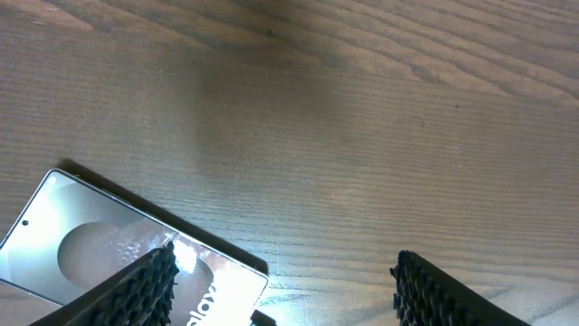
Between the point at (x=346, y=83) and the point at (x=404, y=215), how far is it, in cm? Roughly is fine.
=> 12 centimetres.
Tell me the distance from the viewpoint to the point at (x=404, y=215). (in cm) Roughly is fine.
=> 25 centimetres.
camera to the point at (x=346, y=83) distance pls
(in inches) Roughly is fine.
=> 9 inches.
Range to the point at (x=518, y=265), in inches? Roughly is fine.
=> 11 inches.
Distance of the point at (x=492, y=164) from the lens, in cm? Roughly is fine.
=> 27 centimetres.
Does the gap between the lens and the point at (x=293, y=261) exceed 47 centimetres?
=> No.
